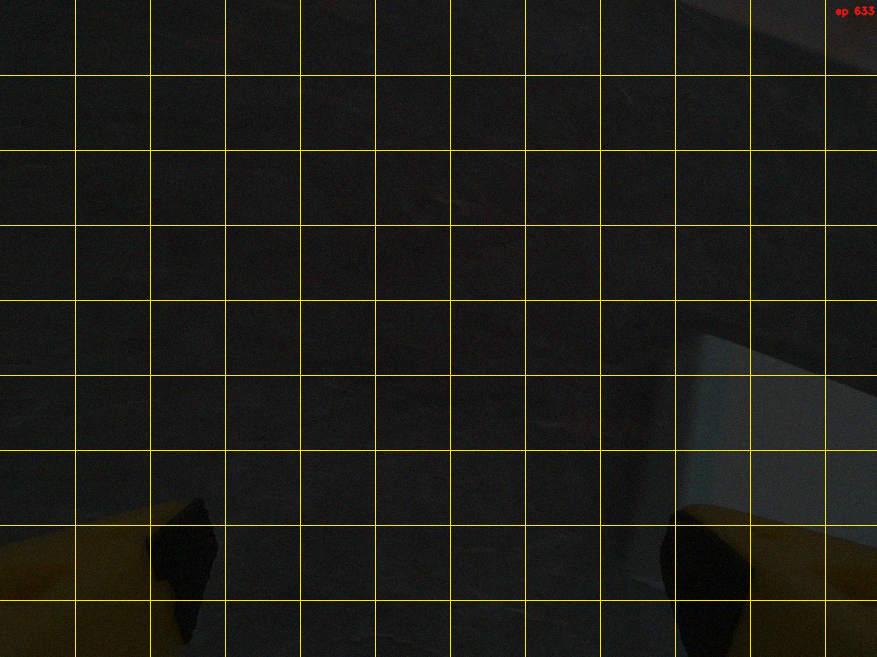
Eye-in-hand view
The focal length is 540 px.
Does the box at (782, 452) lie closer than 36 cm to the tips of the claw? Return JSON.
{"answer": true}
